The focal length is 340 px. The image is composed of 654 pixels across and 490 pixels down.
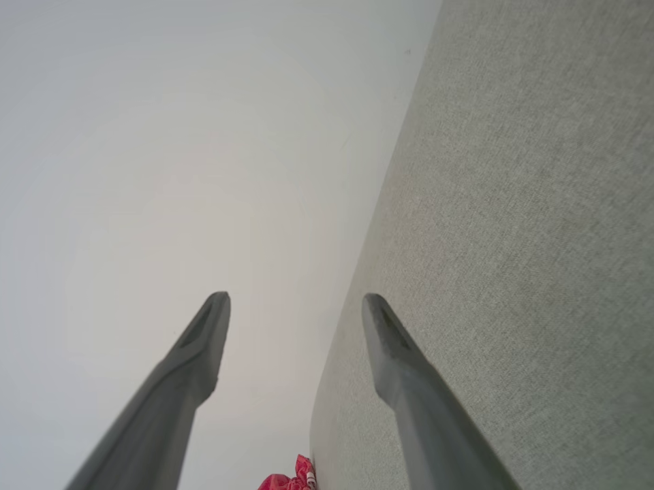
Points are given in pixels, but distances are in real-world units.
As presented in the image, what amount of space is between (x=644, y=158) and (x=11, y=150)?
0.79 metres

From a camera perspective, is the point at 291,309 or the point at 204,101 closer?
the point at 204,101

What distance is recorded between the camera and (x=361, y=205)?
0.67m

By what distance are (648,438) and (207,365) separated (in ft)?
0.47

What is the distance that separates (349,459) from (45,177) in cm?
68.0

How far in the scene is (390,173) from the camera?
39.6 centimetres

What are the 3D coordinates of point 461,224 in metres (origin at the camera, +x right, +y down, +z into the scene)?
(0.085, -0.013, 0.224)

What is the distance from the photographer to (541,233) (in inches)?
6.48

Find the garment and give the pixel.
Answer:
(287, 484)

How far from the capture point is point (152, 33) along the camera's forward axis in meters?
0.48

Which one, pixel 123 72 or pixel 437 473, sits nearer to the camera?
pixel 437 473

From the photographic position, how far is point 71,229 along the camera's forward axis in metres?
0.62

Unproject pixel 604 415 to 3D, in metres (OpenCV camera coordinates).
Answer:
(0.103, 0.063, 0.126)

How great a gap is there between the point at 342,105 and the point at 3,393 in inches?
47.20

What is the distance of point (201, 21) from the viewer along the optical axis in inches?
19.14

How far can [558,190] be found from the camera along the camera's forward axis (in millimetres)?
159

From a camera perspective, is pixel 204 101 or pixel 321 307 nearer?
pixel 204 101

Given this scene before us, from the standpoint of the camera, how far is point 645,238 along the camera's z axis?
0.12 metres
